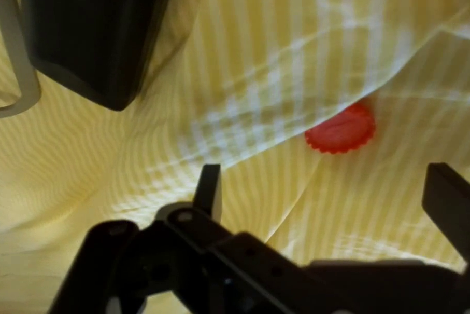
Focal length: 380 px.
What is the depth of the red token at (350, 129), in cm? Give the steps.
Real size ≈ 3.2 cm
Endpoints: (315, 149), (374, 116)
Apparent size = √((374 − 315)² + (149 − 116)²) = 68 px
Depth = focal length × real size / apparent size = 380 × 3.2 / 68 = 17.9 cm
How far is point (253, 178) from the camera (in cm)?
22.0
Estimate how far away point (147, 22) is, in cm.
14.8
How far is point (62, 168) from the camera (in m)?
0.286
